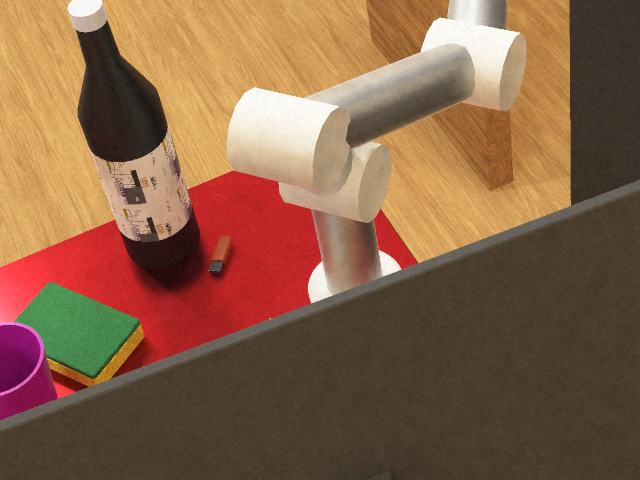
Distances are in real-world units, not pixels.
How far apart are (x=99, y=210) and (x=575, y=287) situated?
2.080m

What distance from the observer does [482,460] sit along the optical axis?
0.892 metres

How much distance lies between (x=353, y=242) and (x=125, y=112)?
0.766 feet

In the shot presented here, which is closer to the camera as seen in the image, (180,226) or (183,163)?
(180,226)

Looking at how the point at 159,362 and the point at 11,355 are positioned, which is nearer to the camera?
the point at 159,362

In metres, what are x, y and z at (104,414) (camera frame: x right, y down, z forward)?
(-0.113, 0.091, 0.729)

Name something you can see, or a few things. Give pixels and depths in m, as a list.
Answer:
- sponge [81, 333]: 1.302 m
- bottle [132, 147]: 1.256 m

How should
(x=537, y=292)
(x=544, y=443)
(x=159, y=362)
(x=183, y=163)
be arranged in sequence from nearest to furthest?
(x=159, y=362) → (x=537, y=292) → (x=544, y=443) → (x=183, y=163)

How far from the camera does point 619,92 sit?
58.67 inches

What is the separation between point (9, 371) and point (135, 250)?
0.187m

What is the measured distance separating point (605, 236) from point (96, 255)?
734mm

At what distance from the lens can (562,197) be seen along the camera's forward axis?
8.671 ft

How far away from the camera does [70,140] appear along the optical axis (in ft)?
9.653

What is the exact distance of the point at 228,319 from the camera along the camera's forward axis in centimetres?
132.2

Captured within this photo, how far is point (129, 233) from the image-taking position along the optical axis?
134.7cm

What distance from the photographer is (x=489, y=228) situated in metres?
2.616

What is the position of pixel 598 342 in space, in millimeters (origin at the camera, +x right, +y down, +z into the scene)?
(169, 62, 846)

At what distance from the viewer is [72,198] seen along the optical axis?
9.268ft
